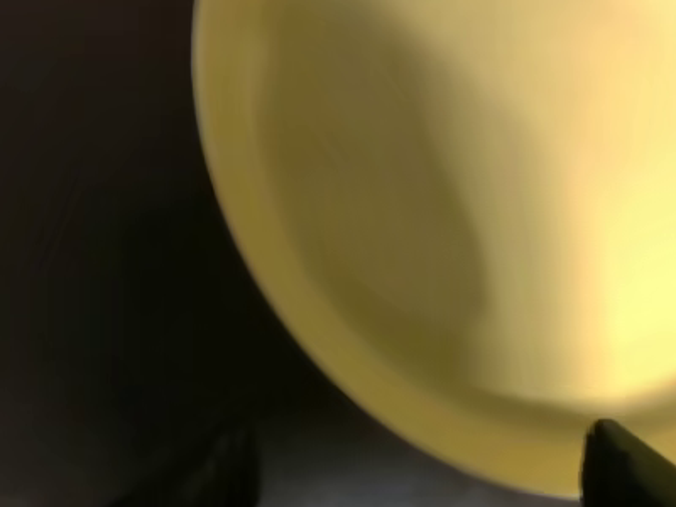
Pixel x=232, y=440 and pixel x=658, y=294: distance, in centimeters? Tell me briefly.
Approximately 11.8 cm.
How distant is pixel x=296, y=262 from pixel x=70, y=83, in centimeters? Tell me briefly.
Looks like 6.3 cm.
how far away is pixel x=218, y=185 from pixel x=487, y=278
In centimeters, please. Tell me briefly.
roughly 6.7 cm
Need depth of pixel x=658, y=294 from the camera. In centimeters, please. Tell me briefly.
14.0 cm from the camera.
